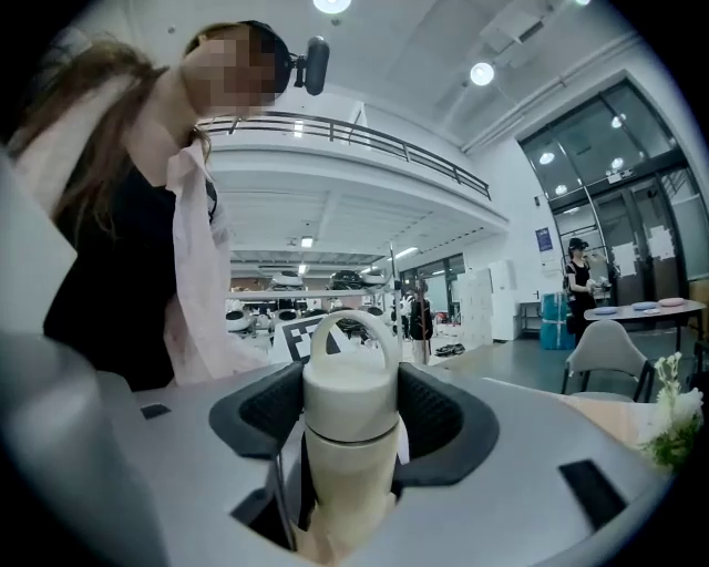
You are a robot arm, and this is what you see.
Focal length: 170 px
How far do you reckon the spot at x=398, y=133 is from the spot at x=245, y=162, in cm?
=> 297.4 centimetres
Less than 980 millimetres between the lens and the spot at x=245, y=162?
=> no
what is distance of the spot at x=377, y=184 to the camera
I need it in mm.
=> 1825 millimetres
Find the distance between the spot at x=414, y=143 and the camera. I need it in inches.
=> 108.7 inches
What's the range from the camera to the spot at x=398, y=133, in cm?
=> 266.3 centimetres
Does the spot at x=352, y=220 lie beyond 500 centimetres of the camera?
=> no
